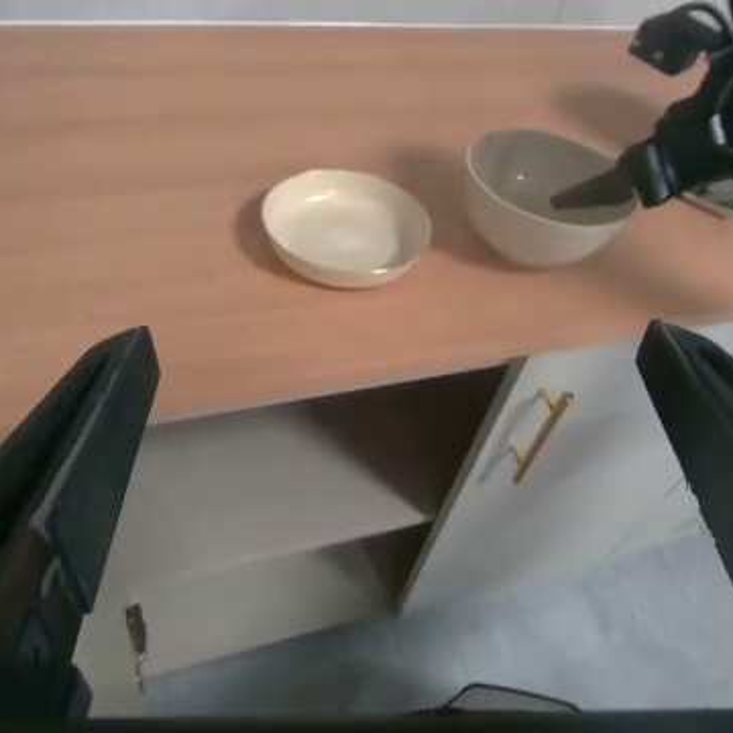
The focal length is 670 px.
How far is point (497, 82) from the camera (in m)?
0.801
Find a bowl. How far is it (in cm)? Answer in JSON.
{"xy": [538, 192], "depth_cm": 61.2}
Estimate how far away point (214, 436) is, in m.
0.843
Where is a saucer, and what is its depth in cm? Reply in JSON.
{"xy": [347, 224], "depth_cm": 58.3}
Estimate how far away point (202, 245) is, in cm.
54.5
